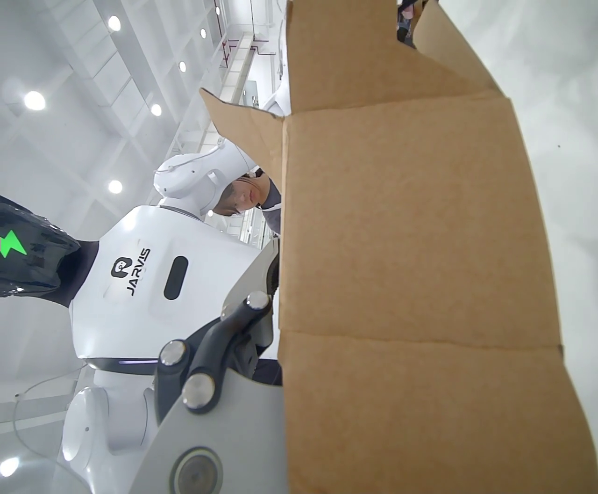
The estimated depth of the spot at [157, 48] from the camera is 4.44m.
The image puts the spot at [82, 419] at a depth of 0.28m.
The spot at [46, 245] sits 0.36m from the camera.
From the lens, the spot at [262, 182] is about 0.91m away.
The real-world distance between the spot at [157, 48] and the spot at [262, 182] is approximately 5.83m.
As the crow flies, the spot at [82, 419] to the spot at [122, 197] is 5.17m.
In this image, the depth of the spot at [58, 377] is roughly 3.30m.
